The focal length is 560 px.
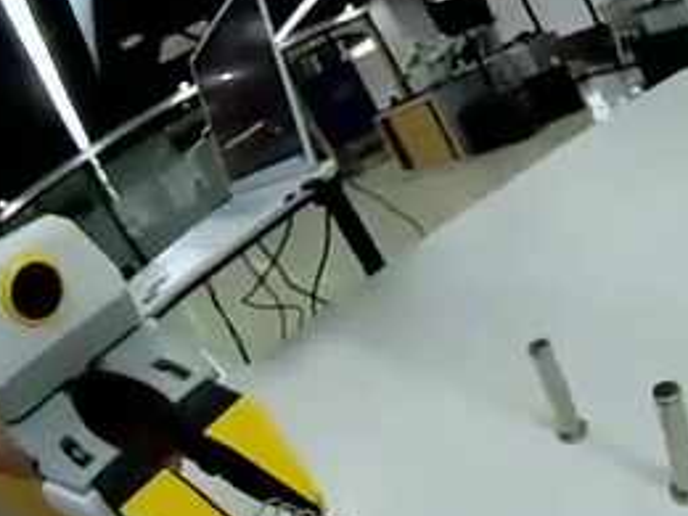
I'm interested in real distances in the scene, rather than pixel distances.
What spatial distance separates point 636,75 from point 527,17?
1.428m

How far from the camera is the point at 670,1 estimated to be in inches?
148.70

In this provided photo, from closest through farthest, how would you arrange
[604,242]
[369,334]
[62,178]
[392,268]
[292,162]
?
[604,242], [369,334], [292,162], [392,268], [62,178]

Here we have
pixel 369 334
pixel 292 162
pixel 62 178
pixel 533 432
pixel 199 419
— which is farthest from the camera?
pixel 62 178

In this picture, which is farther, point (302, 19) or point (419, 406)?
point (302, 19)

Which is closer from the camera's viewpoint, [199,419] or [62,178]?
[199,419]

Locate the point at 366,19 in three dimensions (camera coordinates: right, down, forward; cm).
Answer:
(21.0, -243.5, 535.4)

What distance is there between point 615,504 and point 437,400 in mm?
166

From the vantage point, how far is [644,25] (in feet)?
13.177

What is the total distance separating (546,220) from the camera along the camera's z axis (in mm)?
561

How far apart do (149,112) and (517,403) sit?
5321 millimetres

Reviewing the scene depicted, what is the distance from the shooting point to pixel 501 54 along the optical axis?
4.884 m

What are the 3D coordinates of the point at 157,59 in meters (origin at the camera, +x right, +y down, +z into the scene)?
(-1.689, -1.867, 4.752)

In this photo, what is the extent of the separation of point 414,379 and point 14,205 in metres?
5.402

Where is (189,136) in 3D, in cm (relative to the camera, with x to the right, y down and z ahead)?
(-148.8, -121.3, 524.6)

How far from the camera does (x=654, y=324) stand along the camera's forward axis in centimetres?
30.8

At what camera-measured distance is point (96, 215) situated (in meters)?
5.035

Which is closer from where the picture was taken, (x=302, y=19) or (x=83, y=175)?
(x=83, y=175)

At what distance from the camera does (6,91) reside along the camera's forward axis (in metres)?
3.658

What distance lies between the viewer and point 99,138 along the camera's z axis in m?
5.005

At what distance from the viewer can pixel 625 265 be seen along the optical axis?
1.291 feet

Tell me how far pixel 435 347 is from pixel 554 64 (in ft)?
16.793

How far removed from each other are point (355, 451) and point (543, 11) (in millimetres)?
5980
